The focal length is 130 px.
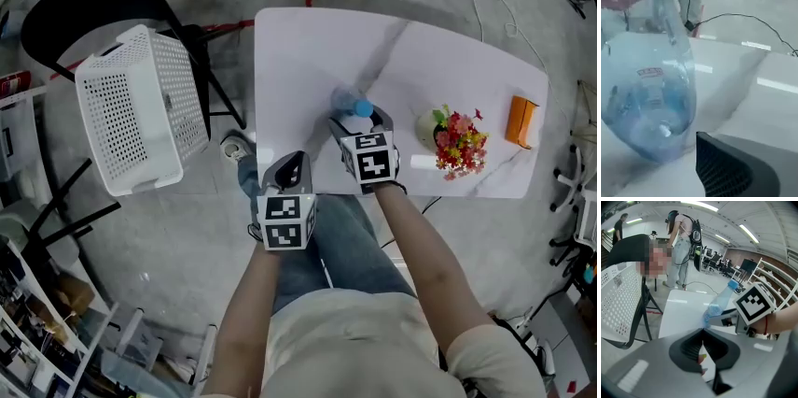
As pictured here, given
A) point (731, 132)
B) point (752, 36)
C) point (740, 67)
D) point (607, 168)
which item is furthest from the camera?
point (752, 36)

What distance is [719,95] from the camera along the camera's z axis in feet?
0.737

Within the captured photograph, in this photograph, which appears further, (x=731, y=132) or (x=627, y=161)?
(x=731, y=132)

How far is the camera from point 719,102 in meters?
0.219

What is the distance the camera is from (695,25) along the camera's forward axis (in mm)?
1052

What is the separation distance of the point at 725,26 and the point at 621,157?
1.234m

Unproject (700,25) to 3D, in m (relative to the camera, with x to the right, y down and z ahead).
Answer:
(0.044, -0.616, 1.095)

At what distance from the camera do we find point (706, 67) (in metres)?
0.252

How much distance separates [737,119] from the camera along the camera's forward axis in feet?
0.687

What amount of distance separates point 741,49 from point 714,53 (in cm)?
6.1

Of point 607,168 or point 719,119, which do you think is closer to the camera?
point 607,168

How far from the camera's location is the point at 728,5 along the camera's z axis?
4.460 ft

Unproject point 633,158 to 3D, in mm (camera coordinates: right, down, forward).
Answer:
(-77, 81, 158)

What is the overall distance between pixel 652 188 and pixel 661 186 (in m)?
0.011

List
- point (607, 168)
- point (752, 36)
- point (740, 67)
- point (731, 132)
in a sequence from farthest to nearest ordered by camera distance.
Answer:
point (752, 36) > point (740, 67) > point (731, 132) > point (607, 168)

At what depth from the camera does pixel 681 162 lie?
6.62 inches

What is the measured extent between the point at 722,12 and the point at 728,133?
138.8 centimetres

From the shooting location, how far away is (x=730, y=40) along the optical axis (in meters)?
1.013

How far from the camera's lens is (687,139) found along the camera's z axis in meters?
0.184

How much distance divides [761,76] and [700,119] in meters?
0.141

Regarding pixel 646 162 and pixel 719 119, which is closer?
pixel 646 162

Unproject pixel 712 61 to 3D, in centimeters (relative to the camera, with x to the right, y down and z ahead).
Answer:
(2.7, -6.7, 26.1)

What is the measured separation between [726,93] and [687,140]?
0.312ft
